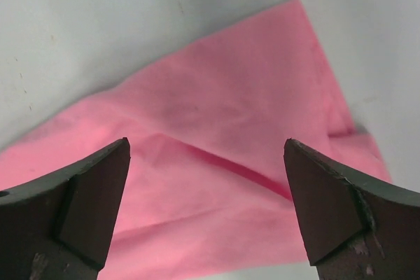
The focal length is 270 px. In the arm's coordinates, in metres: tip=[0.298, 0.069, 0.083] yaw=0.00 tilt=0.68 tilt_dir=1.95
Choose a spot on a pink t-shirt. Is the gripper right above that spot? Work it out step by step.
Pink t-shirt: at (226, 154)
Where the gripper would land: (227, 119)
Error right in the picture ≈ 0.000 m
Error up in the picture ≈ -0.026 m
Picture right, in the arm's axes = (cos(yaw), sin(yaw)) = (cos(0.00), sin(0.00)) = (1.000, 0.000)
Picture up, in the arm's axes = (-sin(yaw), cos(yaw)) = (0.000, 1.000)
Move = error right * picture right + error up * picture up = 0.000 * (1.000, 0.000) + (-0.026) * (0.000, 1.000) = (0.000, -0.026) m
Goal = tip + move = (0.298, 0.069) + (0.000, -0.026) = (0.298, 0.043) m
Distance to move = sqrt(0.000^2 + (-0.026)^2) = 0.026 m
Lined up (within 0.02 m)? 0.026 >= 0.02, so no
